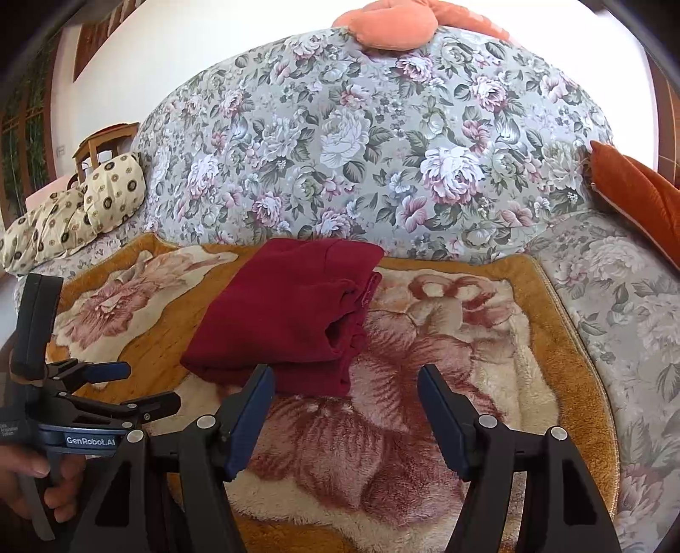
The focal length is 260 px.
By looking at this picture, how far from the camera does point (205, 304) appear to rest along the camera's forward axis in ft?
1.221

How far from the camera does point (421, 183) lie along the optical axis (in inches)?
17.12

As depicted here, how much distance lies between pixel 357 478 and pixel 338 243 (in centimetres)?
30.2

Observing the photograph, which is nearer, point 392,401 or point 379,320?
point 392,401

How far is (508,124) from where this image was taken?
1.138 feet

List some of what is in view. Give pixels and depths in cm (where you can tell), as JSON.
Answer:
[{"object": "orange cushion", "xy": [638, 199]}, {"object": "peach cushion", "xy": [391, 21]}, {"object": "spotted cream cushion", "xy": [68, 212]}, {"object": "wooden chair", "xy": [101, 141]}, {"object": "grey floral backrest", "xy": [382, 149], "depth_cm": 44.6}]

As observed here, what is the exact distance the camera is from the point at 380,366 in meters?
0.256

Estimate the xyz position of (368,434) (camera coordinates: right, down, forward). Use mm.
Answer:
(21, 108, 196)

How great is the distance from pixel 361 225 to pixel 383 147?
167 mm

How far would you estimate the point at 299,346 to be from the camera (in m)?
0.209

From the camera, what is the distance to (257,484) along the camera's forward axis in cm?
16.3

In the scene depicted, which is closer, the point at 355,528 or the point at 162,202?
the point at 355,528

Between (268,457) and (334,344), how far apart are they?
0.113 metres

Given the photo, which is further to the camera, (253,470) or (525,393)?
(525,393)

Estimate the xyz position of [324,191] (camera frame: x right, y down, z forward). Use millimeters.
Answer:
(-36, -218, 486)

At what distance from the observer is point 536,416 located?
0.172 metres

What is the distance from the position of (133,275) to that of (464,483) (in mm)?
696

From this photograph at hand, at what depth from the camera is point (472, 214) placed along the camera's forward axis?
16.13 inches
